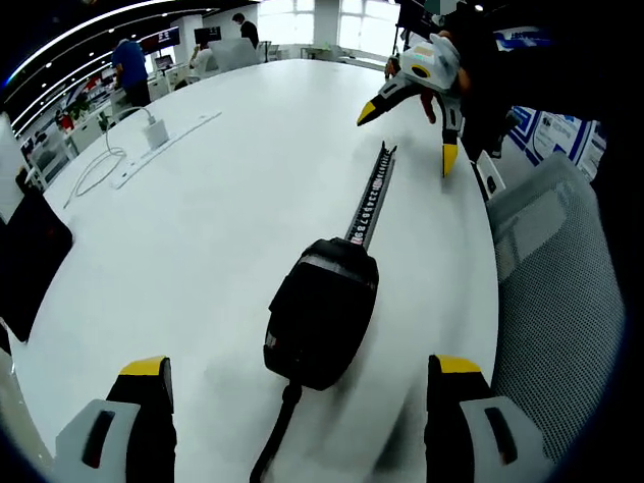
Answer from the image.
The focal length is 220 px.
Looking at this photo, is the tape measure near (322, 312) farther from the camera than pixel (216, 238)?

No.

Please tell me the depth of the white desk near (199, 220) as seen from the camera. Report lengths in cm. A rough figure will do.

21 centimetres.

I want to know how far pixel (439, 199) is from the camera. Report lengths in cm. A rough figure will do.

28 centimetres.

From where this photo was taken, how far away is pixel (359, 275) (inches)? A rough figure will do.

4 inches.

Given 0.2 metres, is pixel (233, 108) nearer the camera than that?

No.

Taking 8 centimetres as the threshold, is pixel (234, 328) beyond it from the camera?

Yes.

